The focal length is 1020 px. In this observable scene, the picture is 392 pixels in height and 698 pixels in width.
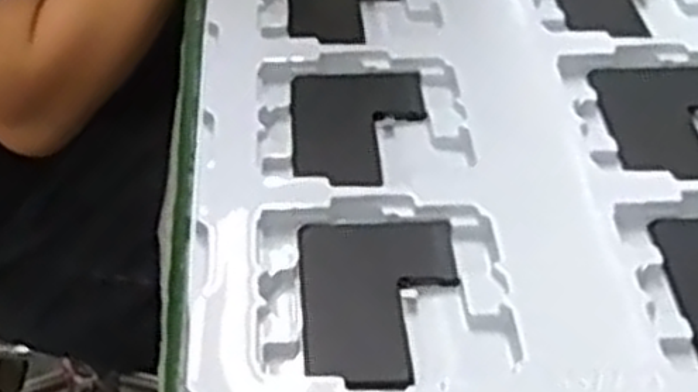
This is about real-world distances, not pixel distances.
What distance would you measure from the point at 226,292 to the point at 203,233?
3.6cm

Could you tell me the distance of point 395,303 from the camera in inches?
15.41

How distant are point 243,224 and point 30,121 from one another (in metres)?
0.226

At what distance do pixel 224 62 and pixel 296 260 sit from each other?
129mm

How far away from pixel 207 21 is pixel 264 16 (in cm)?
2.9

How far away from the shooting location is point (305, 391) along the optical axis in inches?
14.02

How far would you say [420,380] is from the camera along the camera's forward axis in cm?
36.2

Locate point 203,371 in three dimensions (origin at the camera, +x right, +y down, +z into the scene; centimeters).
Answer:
(-5.1, 6.1, 35.4)

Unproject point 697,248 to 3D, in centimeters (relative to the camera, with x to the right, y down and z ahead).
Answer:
(13.5, 2.0, 42.1)

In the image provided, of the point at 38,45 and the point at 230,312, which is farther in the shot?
the point at 38,45

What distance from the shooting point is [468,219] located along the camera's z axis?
16.64 inches

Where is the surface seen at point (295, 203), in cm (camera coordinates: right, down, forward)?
(-2.3, 0.3, 42.1)

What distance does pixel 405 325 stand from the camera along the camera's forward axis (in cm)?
38.3

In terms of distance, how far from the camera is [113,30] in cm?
57.6

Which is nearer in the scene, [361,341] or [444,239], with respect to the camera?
[361,341]

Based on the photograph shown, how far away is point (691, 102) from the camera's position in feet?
1.600

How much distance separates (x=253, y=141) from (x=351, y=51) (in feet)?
0.270

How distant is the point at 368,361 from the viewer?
36.7cm

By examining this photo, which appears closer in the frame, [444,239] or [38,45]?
[444,239]

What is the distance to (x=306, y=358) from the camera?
368 mm

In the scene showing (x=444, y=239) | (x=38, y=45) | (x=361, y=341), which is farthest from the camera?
(x=38, y=45)

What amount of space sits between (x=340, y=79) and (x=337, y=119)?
28 millimetres

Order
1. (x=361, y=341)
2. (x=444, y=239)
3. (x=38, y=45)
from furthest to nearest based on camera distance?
(x=38, y=45) → (x=444, y=239) → (x=361, y=341)
